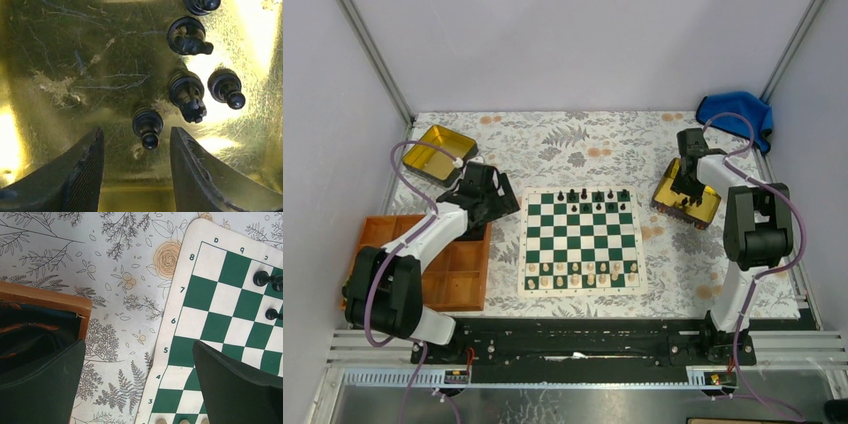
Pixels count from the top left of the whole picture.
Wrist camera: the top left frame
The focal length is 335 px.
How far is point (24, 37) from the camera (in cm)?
15.6
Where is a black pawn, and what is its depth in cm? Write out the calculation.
Position in the image: (147, 127)
Edge pixels: (142, 144), (152, 109)
Size in pixels = √((152 - 142)² + (144 - 109)²) = 36 px
Real size ≈ 1.8 cm
Distance = focal length × real size / size in pixels = 335 × 1.8 / 36 = 16.8 cm
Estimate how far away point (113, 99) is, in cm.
16.8
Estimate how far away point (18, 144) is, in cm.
17.5
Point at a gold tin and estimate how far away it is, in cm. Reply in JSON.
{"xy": [41, 21], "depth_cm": 15.3}
